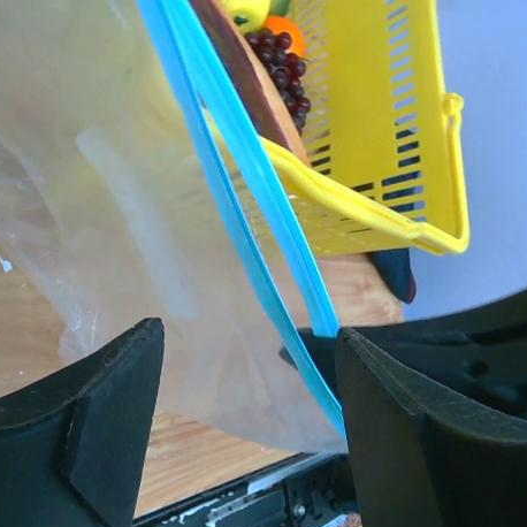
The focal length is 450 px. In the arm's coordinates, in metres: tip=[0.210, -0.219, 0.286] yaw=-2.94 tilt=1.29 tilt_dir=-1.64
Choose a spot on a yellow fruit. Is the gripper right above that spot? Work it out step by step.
Yellow fruit: pixel (246, 22)
Going straight down, the gripper lands at: (2, 379)
Error right in the image ≈ 0.142 m
Error up in the image ≈ 0.382 m
Image right, in the arm's axes = (cos(yaw), sin(yaw)) = (cos(-2.94), sin(-2.94)) = (-0.980, -0.200)
Image up, in the arm's axes = (-sin(yaw), cos(yaw)) = (0.200, -0.980)
Move = error right * image right + error up * image up = 0.142 * (-0.980, -0.200) + 0.382 * (0.200, -0.980) = (-0.063, -0.403) m
Target = tip + move = (0.210, -0.219) + (-0.063, -0.403) = (0.147, -0.622) m
Length of the move = sqrt((-0.063)^2 + (-0.403)^2) = 0.408 m
Lined up (within 0.02 m)? 0.408 >= 0.02, so no
